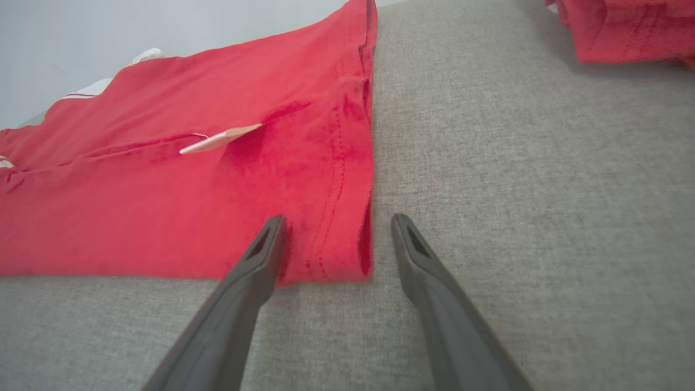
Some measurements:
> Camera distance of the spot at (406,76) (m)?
0.16 m.
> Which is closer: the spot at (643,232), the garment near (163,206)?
The spot at (643,232).
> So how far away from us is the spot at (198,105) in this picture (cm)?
21 cm.
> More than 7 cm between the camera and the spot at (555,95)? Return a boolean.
True
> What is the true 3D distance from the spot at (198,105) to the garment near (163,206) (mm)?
104 mm.
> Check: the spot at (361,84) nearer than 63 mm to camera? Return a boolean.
False
